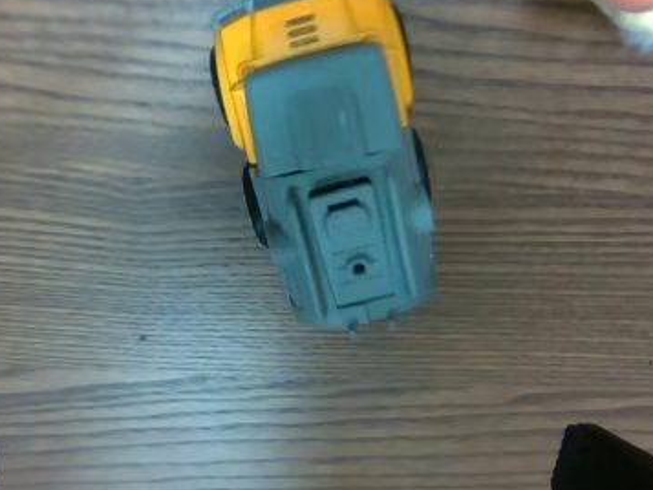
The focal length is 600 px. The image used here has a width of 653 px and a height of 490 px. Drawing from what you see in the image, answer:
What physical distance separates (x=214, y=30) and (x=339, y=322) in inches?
4.12

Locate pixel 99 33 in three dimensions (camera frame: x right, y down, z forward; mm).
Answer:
(-82, -77, 207)

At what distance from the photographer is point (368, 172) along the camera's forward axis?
0.16m

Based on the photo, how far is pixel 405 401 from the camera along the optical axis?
0.27m

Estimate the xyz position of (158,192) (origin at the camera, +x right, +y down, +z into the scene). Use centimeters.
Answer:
(-6.7, -2.1, 23.1)

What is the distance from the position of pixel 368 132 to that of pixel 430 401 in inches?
6.18

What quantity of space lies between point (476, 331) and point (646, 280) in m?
0.07

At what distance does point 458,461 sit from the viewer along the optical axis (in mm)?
288

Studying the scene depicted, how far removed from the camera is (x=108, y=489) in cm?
28.5

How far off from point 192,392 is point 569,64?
0.20 meters

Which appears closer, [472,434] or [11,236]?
[11,236]

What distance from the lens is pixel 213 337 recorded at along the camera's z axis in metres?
0.26

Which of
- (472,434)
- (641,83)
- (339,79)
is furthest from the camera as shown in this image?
(472,434)

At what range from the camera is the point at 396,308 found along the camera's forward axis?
0.18 m

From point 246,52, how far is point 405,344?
0.15 m

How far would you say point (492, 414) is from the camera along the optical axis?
0.916 feet

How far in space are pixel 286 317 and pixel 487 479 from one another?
130 mm

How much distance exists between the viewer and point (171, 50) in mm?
211

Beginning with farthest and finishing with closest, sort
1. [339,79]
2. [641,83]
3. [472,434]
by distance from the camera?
[472,434] → [641,83] → [339,79]

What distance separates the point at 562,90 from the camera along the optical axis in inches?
8.92

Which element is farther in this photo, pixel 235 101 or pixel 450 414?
pixel 450 414

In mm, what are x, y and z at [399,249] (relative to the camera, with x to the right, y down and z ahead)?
(20, 1, 172)

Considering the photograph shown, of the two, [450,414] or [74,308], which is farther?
[450,414]
